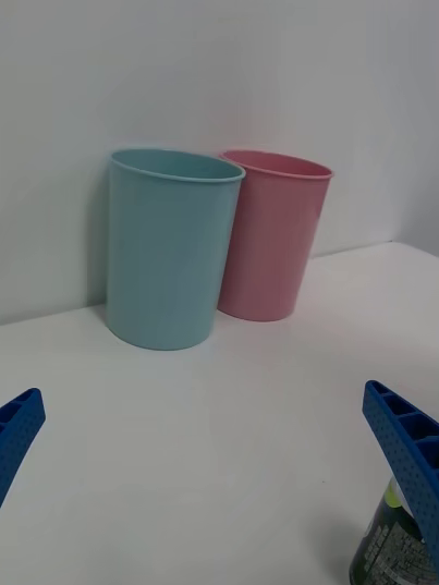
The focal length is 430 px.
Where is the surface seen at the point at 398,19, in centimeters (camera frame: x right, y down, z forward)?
(31.5, -48.2, 73.9)

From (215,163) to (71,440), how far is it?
379 millimetres

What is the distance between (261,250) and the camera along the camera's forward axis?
594mm

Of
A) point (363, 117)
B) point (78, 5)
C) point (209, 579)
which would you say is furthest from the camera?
point (363, 117)

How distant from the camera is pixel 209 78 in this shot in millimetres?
572

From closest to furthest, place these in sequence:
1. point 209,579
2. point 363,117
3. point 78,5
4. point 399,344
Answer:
point 209,579 → point 78,5 → point 399,344 → point 363,117

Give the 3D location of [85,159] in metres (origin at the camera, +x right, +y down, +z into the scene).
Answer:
(-0.166, -0.165, 0.519)

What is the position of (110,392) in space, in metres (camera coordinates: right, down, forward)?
(-0.119, 0.109, 0.469)

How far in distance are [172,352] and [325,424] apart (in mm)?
202

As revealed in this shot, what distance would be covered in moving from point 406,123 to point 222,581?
0.906 meters

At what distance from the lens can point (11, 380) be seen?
0.460 meters

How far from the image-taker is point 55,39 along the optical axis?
440mm

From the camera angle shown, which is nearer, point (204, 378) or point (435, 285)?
point (204, 378)

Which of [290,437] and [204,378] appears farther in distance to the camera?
[204,378]

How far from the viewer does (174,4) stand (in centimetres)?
49.8

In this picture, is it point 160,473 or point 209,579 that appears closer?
point 209,579

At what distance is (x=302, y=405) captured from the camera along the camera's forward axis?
1.625 feet

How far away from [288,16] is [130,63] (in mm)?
262

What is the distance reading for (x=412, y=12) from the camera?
751 mm

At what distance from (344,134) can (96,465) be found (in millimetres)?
702

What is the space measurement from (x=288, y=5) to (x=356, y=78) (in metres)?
0.213

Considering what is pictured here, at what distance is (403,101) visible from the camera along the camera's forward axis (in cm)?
86.0

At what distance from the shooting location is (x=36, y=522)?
330 millimetres
